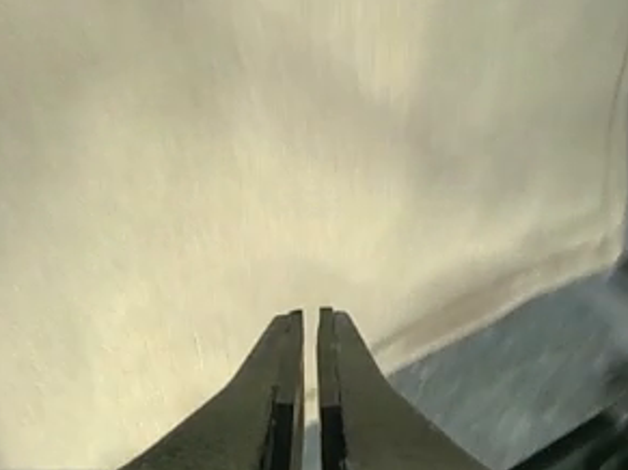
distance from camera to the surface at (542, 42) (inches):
10.6
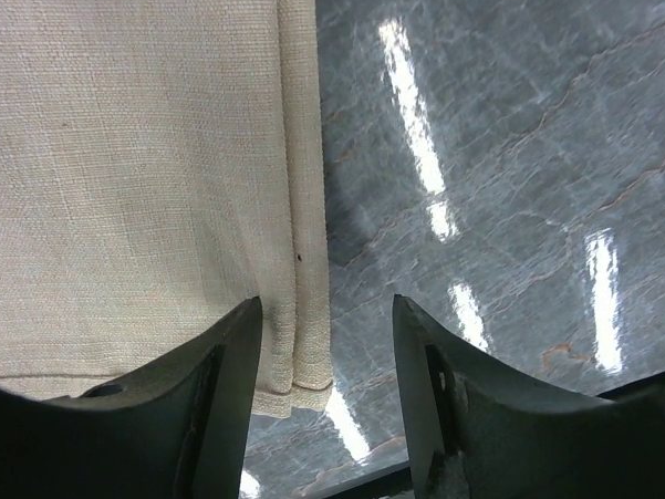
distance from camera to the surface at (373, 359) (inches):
7.2
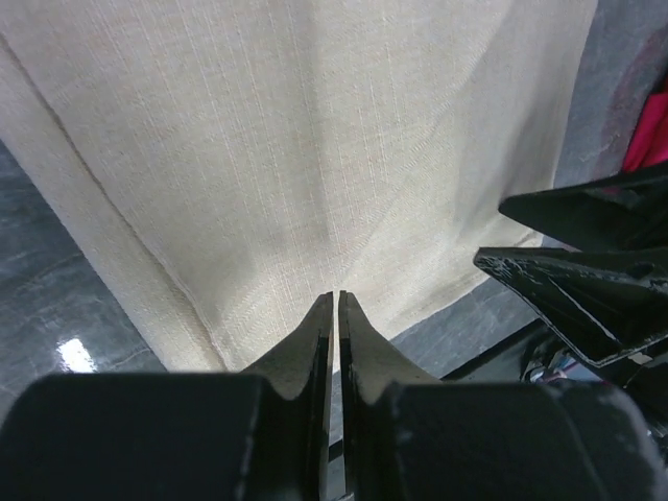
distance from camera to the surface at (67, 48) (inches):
4.0
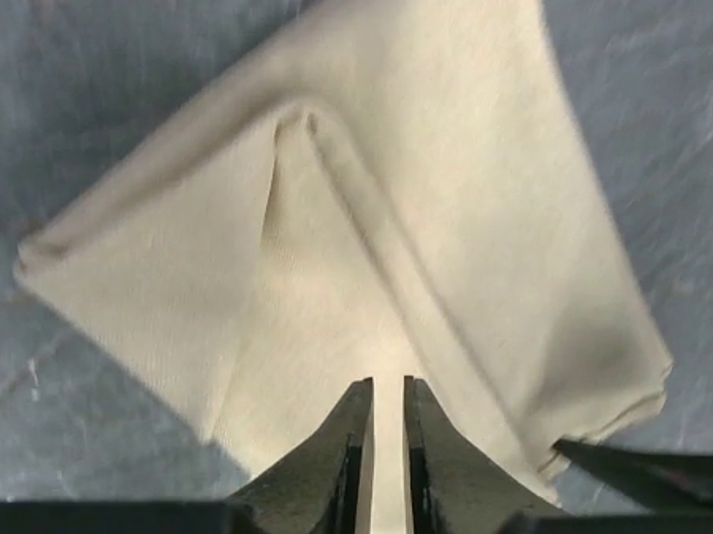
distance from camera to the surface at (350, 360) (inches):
8.6
